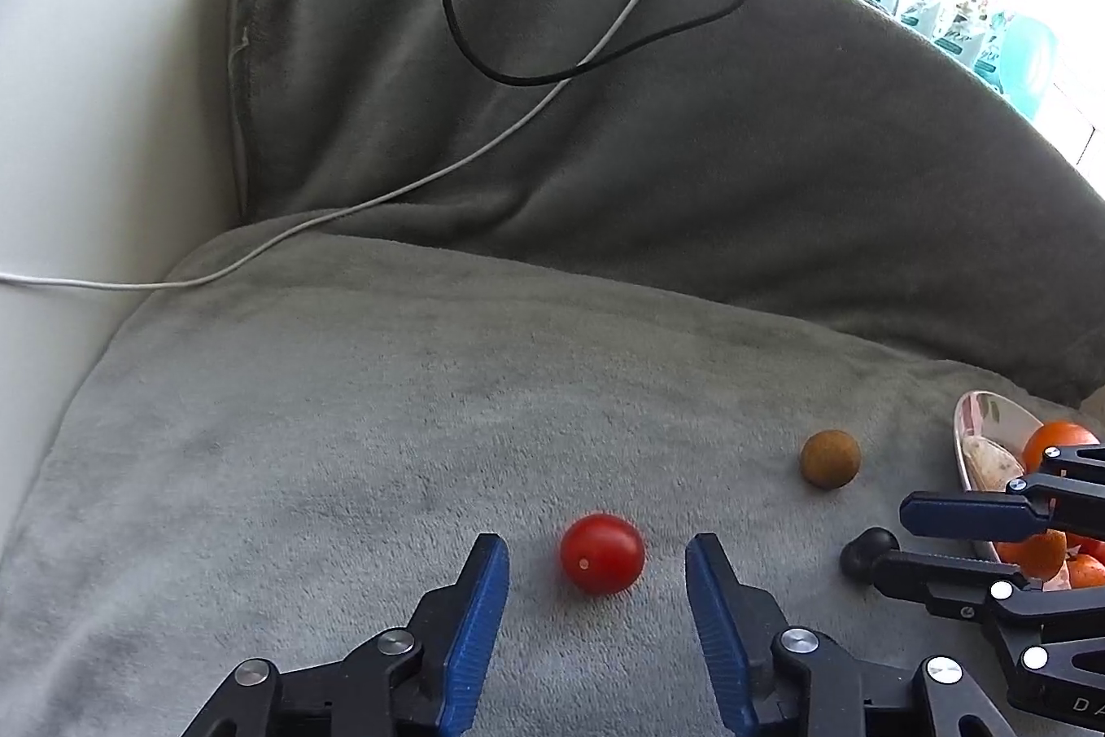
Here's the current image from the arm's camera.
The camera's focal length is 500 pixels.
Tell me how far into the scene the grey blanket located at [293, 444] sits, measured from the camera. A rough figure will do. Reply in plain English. Depth: 15 centimeters.
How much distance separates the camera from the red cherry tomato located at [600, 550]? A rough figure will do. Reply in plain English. The camera is 14 centimeters from the red cherry tomato located at [600, 550].
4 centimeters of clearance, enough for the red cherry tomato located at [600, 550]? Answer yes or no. yes
